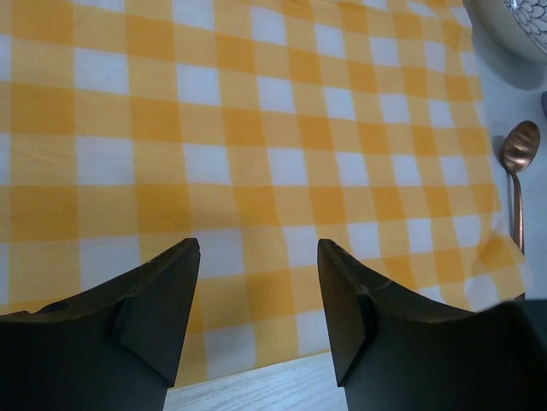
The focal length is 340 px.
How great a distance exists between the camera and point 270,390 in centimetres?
18.3

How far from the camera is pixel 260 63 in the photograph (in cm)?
21.9

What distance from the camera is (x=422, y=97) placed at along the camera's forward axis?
283 mm

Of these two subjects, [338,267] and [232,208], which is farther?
[232,208]

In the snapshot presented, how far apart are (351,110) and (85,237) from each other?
0.632 feet

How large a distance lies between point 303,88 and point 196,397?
7.81 inches

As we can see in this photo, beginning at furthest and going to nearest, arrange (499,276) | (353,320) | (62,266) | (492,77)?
1. (492,77)
2. (499,276)
3. (62,266)
4. (353,320)

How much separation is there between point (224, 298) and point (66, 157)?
0.104 m

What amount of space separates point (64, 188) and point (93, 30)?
0.089 meters

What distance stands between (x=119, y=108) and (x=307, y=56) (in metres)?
0.135

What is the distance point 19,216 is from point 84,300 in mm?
95

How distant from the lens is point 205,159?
188 mm

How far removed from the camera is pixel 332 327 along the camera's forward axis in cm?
11.8

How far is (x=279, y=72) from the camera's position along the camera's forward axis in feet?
0.737

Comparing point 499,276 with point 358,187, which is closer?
point 358,187

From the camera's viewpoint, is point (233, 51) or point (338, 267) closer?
point (338, 267)

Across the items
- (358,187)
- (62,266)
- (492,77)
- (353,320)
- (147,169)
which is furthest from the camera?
(492,77)

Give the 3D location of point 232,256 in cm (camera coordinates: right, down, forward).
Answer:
(-2.3, 2.5, 18.2)

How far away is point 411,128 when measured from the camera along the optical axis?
0.270 m

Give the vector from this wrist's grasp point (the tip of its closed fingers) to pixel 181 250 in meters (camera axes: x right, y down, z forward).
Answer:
(-0.029, -0.001, -0.025)

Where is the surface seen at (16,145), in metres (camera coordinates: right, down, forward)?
(-0.118, -0.030, 0.151)

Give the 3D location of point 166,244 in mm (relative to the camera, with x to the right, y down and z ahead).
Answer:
(-55, 17, 169)

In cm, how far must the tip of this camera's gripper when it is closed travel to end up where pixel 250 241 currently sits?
4.0

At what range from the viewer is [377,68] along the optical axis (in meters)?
0.269

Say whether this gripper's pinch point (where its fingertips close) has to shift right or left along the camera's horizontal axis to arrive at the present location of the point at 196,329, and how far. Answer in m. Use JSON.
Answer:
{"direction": "left", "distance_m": 0.034}

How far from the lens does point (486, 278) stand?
27.2 cm

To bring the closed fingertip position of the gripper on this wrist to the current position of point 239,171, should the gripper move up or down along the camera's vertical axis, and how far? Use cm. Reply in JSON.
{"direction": "up", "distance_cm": 3.9}
